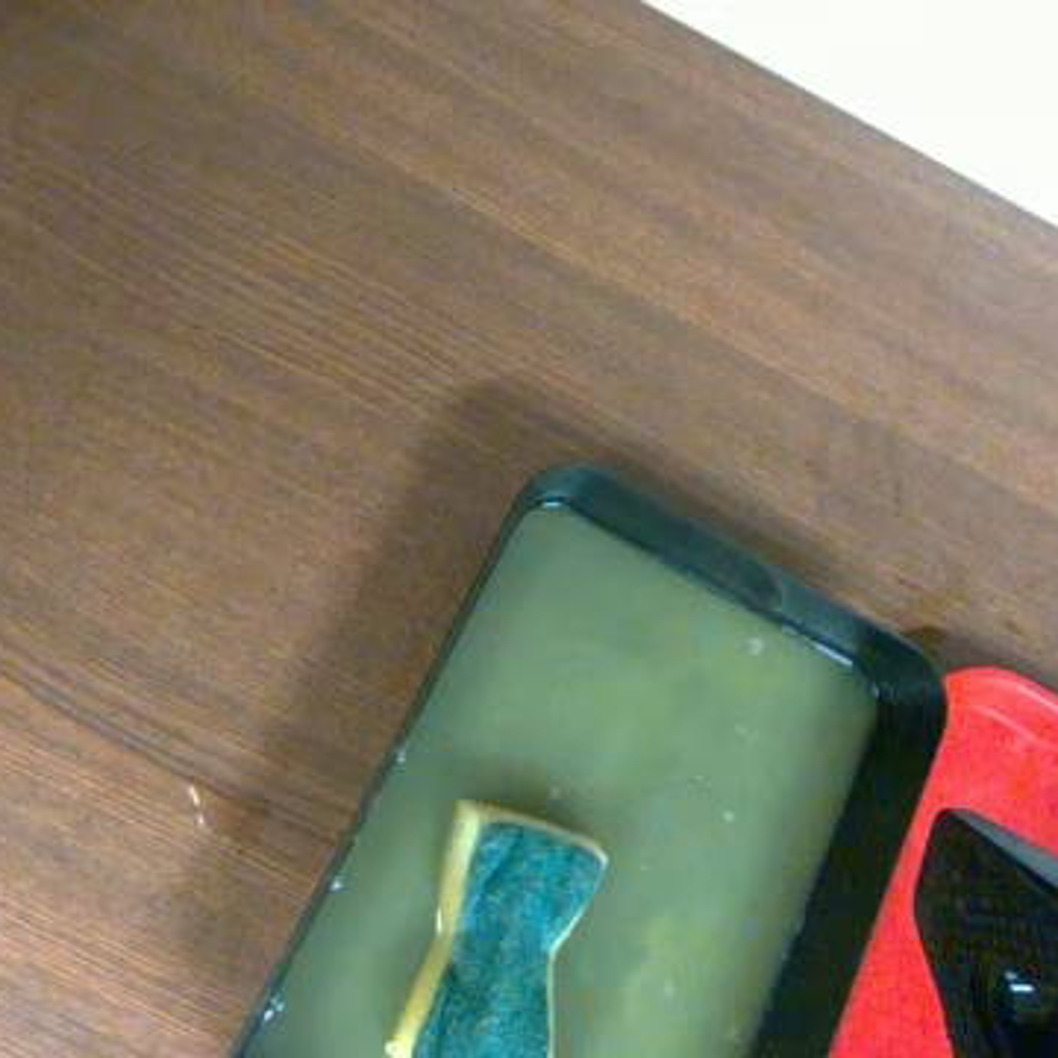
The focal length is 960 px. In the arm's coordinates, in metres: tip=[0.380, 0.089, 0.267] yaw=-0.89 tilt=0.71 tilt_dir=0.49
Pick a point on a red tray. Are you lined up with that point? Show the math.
Red tray: at (1035, 765)
Where the gripper would land if it went straight down: (332, 789)
Error right in the image ≈ 0.302 m
Error up in the image ≈ 0.010 m
Image right, in the arm's axes = (cos(yaw), sin(yaw)) = (cos(-0.89), sin(-0.89)) = (0.629, -0.777)
Image up, in the arm's axes = (-sin(yaw), cos(yaw)) = (0.777, 0.629)
Move = error right · image right + error up · image up = 0.302 · (0.629, -0.777) + 0.010 · (0.777, 0.629) = (0.198, -0.228) m
New position = tip + move = (0.380, 0.089) + (0.198, -0.228) = (0.578, -0.139) m
Distance to move = √(0.198² + (-0.228)²) = 0.302 m
Lined up (within 0.02 m)? 0.302 ≥ 0.02, so no
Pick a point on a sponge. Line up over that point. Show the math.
Sponge: at (521, 880)
Where the gripper would land if it went straight down: (332, 789)
Error right in the image ≈ 0.067 m
Error up in the image ≈ -0.030 m
Image right, in the arm's axes = (cos(yaw), sin(yaw)) = (cos(-0.89), sin(-0.89)) = (0.629, -0.777)
Image up, in the arm's axes = (-sin(yaw), cos(yaw)) = (0.777, 0.629)
Move = error right · image right + error up · image up = 0.067 · (0.629, -0.777) + (-0.030) · (0.777, 0.629) = (0.019, -0.071) m
New position = tip + move = (0.380, 0.089) + (0.019, -0.071) = (0.399, 0.018) m
Distance to move = √(0.019² + (-0.071)²) = 0.073 m
Already lined up (within 0.02 m)? 0.073 ≥ 0.02, so no
